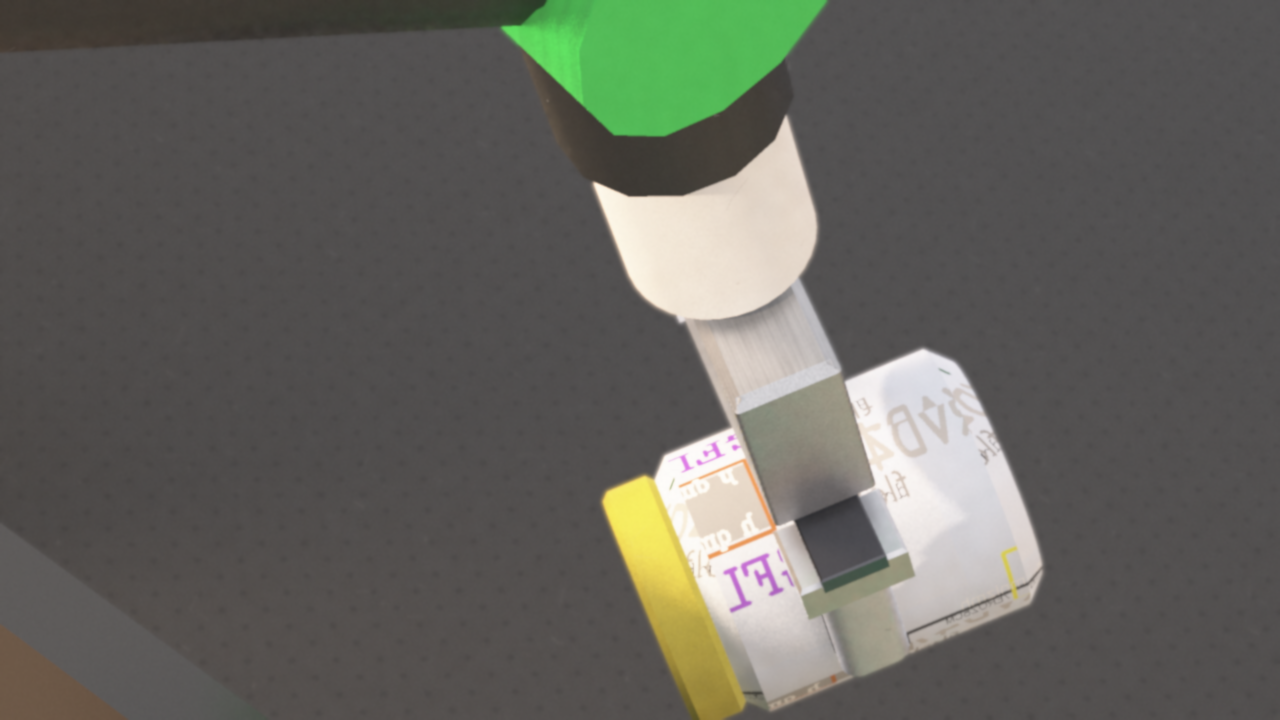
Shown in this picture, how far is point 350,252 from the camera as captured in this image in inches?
93.80

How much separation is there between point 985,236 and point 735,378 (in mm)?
1788

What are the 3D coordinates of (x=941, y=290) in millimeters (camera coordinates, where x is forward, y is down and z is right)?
(2447, -53, 229)

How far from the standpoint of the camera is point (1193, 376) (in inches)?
95.30

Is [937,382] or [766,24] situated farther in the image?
[937,382]

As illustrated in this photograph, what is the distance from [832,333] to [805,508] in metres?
1.636

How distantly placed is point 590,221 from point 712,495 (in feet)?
5.309

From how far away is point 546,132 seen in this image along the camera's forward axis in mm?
2508

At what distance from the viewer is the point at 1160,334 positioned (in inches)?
96.37

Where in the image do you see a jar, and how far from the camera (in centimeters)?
[742, 578], 82.4 centimeters

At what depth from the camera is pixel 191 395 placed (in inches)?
88.94

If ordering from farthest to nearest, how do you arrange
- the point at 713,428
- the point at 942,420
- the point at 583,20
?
the point at 713,428 → the point at 942,420 → the point at 583,20

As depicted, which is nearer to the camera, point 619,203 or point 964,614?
point 619,203

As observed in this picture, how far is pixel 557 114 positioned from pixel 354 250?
1714mm

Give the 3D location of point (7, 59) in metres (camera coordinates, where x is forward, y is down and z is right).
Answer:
(2.477, -0.231, -0.487)

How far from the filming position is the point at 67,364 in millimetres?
2263

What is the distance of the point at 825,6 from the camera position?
8.754 feet

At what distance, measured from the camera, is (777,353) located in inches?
28.74
